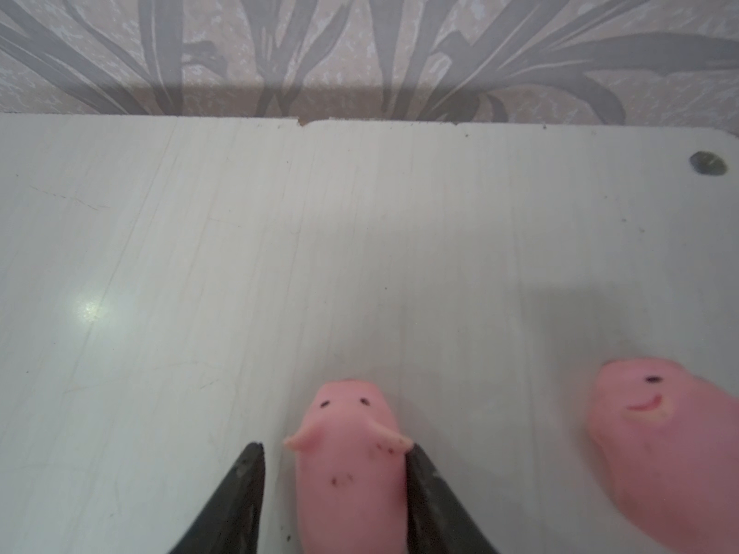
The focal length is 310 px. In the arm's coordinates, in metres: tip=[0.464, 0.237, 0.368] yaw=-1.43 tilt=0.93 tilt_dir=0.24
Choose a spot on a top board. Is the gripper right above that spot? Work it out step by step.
Top board: at (137, 241)
Spot straight below the gripper: (324, 457)
Offset right in the picture ~ -0.087 m
Offset up in the picture ~ 0.082 m
Picture right, in the arm's axes = (cos(yaw), sin(yaw)) = (cos(-1.43), sin(-1.43)) = (0.140, -0.990)
Picture up, in the arm's axes = (-sin(yaw), cos(yaw)) = (0.990, 0.140)
Move = offset right * picture right + offset up * picture up = -0.087 * (0.140, -0.990) + 0.082 * (0.990, 0.140) = (0.069, 0.098) m
New position = tip + move = (0.464, 0.237) + (0.069, 0.098) = (0.533, 0.335) m
Distance to move = sqrt(0.069**2 + 0.098**2) = 0.120 m
Lined up (within 0.02 m)? 0.120 >= 0.02, so no
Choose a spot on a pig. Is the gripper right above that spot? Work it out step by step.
Pig: at (347, 460)
Spot straight below the gripper: (324, 457)
Offset right in the picture ~ 0.008 m
Offset up in the picture ~ 0.000 m
Picture right, in the arm's axes = (cos(yaw), sin(yaw)) = (cos(-1.43), sin(-1.43)) = (0.140, -0.990)
Picture up, in the arm's axes = (-sin(yaw), cos(yaw)) = (0.990, 0.140)
Move = offset right * picture right + offset up * picture up = 0.008 * (0.140, -0.990) + 0.000 * (0.990, 0.140) = (0.001, -0.008) m
New position = tip + move = (0.464, 0.237) + (0.001, -0.008) = (0.465, 0.229) m
Distance to move = sqrt(0.001**2 + (-0.008)**2) = 0.008 m
Lined up (within 0.02 m)? 0.008 < 0.02, so yes
